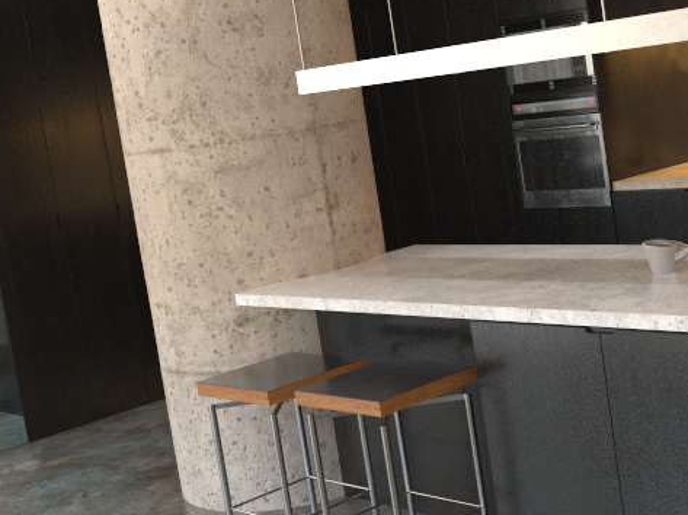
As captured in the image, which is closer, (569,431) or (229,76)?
(569,431)

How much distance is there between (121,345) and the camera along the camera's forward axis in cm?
771

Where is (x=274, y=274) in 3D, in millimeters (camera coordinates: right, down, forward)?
(-285, 67, 5344)

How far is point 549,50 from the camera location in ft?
13.1

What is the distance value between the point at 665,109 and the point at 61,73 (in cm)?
350

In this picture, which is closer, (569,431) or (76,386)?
(569,431)

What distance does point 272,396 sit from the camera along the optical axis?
15.0 ft

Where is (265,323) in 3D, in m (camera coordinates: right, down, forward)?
(-0.32, 0.27, 5.37)

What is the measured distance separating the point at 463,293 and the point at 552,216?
10.5 ft

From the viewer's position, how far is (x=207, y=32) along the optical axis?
205 inches

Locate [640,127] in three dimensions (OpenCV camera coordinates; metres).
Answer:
(1.71, -0.75, 7.31)

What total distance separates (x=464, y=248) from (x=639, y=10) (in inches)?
101

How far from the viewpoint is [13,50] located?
7.26 m

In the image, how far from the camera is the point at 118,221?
7.68m

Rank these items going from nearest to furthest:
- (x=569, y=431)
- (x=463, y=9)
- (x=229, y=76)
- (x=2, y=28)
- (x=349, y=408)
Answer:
1. (x=569, y=431)
2. (x=349, y=408)
3. (x=229, y=76)
4. (x=2, y=28)
5. (x=463, y=9)

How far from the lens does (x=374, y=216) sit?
568 cm

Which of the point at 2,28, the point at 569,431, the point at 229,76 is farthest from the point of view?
the point at 2,28

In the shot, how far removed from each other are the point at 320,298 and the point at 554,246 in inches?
39.9

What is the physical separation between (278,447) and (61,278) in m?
3.21

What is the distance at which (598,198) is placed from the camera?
7.21 m

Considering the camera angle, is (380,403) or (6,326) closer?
(380,403)

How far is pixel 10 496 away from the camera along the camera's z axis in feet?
20.8

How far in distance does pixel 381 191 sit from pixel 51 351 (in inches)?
96.6
